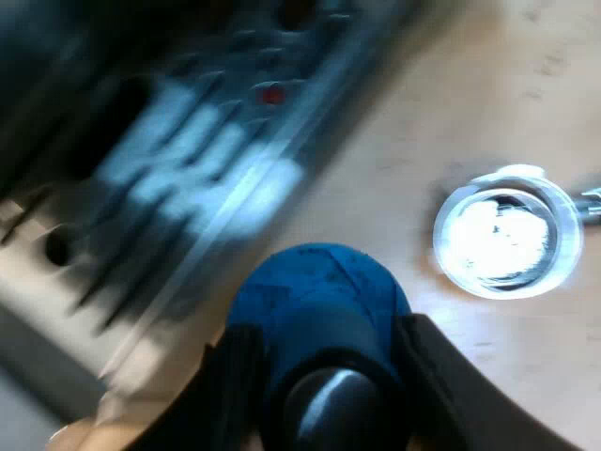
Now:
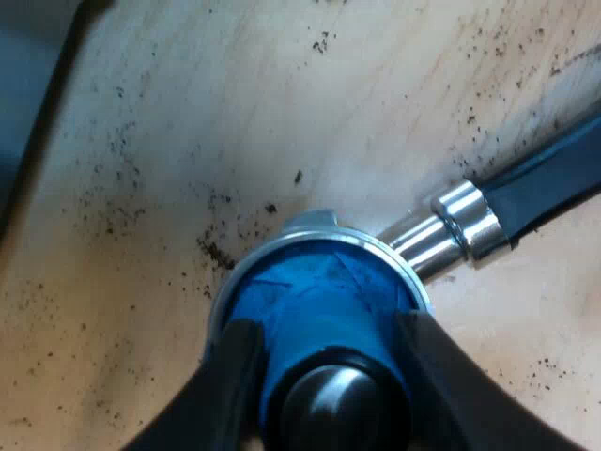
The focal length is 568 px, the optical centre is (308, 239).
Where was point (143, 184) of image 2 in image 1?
[414, 164]
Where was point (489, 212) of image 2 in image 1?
out of view
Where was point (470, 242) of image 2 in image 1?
[592, 218]
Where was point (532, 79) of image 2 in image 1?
out of view
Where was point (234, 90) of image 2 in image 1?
[472, 128]
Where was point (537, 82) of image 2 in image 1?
out of view
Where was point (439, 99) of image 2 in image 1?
[582, 154]
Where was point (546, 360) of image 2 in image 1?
out of view
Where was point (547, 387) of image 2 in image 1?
out of view
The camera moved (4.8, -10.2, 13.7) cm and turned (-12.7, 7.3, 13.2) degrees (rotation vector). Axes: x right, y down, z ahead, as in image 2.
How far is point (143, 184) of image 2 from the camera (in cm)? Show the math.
In image 1: (414, 164)
Lens distortion: small
With the camera's turn undone = (414, 164) rotated by (12.7, -7.3, -13.2) degrees = (309, 17)
Shift in y = 17 − 184 = -167 px
Pixels from centre = 17 − 239 = -222 px
Depth = (focal length × move down − pixels from centre × move ahead) ÷ shift = (568 × (-10.2) − (-222) × 13.7) ÷ (-167) = (-5793.6 − (-3041.4)) ÷ (-167) = -2752.2 ÷ (-167) = 16.5 cm
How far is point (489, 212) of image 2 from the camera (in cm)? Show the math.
In image 1: out of view, so can't triangulate
Estimated depth ≈ 15.0 cm
